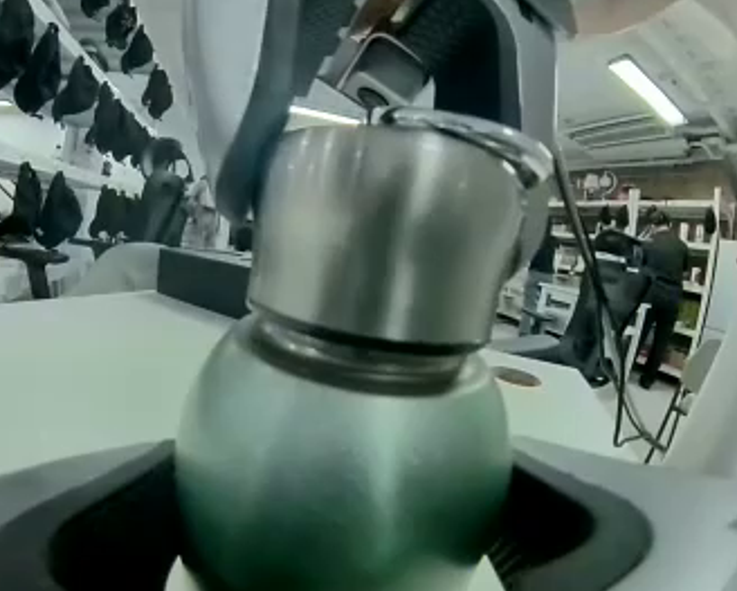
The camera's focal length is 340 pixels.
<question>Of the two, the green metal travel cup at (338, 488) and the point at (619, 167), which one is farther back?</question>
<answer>the point at (619, 167)</answer>
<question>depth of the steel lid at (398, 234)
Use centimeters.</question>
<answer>6 centimeters</answer>
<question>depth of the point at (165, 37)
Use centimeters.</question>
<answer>251 centimeters</answer>
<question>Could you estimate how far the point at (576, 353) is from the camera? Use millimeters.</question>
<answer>1808 millimeters</answer>
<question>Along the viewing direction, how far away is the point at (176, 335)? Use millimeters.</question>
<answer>315 millimeters</answer>
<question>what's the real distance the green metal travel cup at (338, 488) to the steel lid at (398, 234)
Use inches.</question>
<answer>2 inches</answer>
